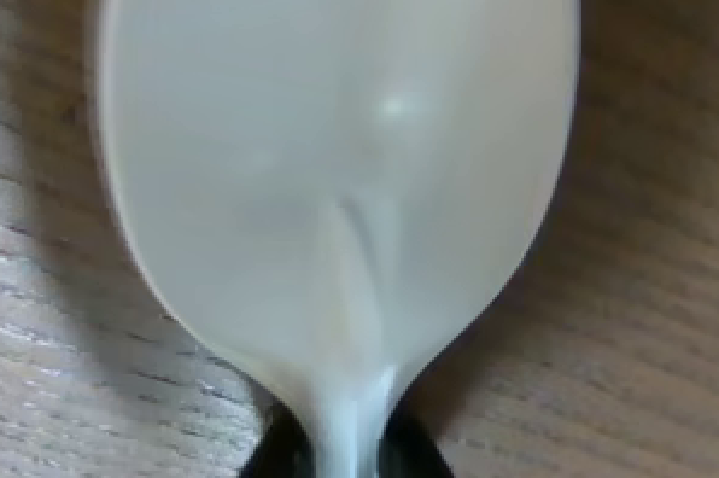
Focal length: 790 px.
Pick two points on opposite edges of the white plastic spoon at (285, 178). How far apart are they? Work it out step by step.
Physical span ≈ 4.3 cm
Endpoints: (107, 178), (553, 178)
Span in the image = 553 − 107 = 446 px
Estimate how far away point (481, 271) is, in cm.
8.0
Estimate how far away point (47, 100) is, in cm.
7.3
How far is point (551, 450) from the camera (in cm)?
9.8
